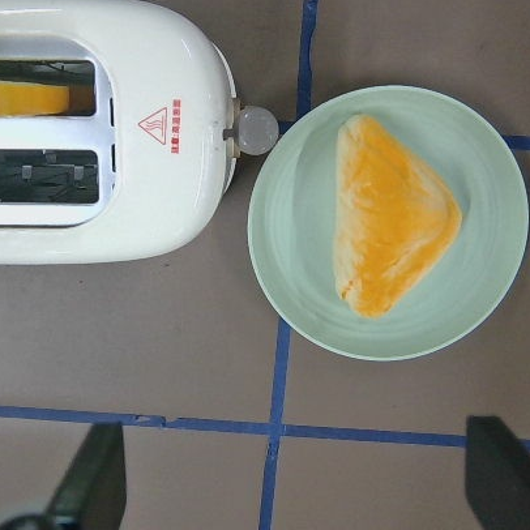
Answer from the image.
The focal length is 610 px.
> What would you say the width of the small round grey knob is in cm?
2.1
> the depth at the small round grey knob in cm?
30.8
